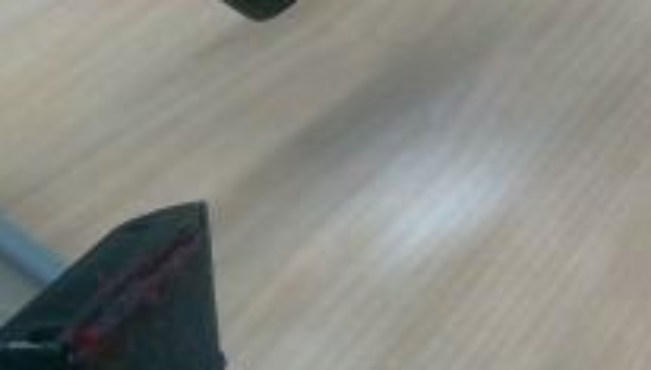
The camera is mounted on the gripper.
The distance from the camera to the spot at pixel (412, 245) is 227 millimeters.
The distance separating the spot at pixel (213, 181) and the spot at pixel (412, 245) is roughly 77 millimeters.
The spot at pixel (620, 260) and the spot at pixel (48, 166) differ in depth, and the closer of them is the spot at pixel (620, 260).
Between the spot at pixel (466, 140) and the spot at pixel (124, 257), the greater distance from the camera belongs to the spot at pixel (466, 140).
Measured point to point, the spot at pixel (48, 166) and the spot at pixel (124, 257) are 203 millimeters apart.
